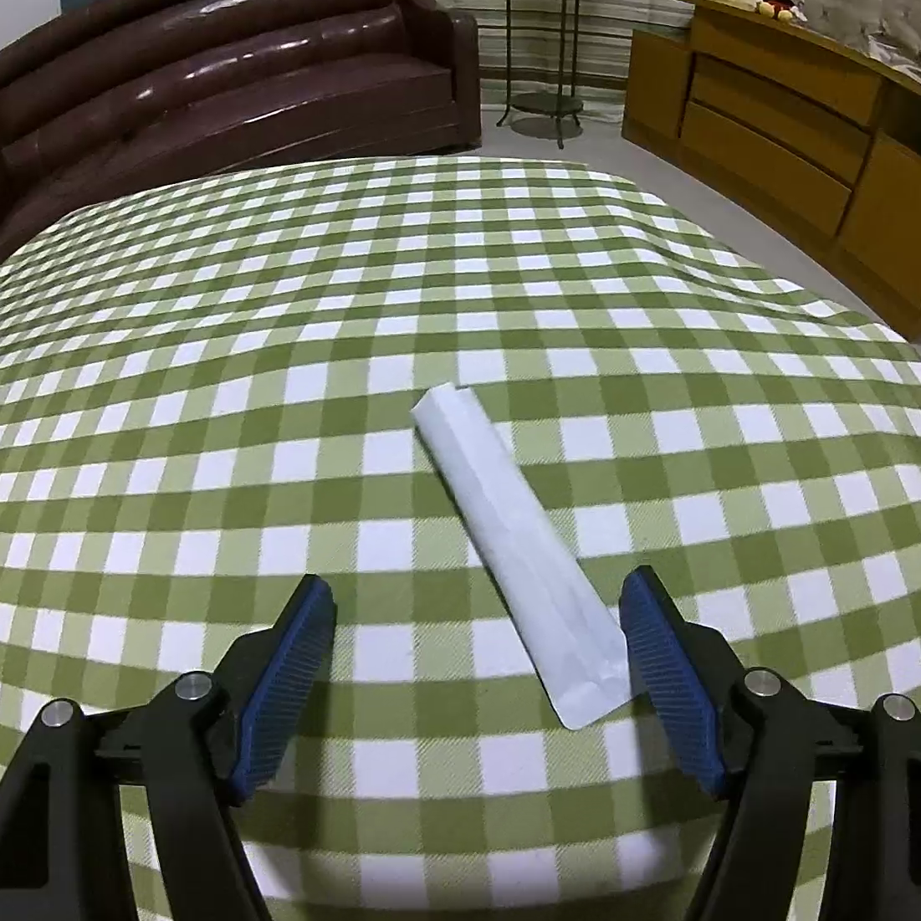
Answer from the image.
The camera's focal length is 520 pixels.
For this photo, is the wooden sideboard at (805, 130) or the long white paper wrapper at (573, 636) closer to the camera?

long white paper wrapper

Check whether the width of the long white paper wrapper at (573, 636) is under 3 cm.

yes

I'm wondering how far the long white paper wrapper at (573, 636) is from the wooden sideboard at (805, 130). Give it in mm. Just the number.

1537

